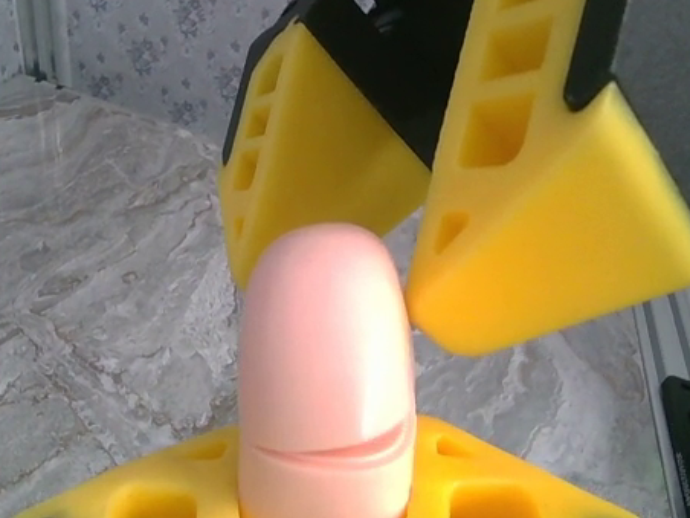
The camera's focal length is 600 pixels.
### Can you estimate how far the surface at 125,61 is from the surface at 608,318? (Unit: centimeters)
61.9 centimeters

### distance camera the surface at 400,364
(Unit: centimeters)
6.8 centimeters

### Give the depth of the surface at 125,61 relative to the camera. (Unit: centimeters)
72.2 centimeters

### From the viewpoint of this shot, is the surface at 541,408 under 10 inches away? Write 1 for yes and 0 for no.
0

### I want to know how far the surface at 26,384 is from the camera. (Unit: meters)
0.394 meters

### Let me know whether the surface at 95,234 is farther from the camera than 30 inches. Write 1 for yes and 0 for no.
0

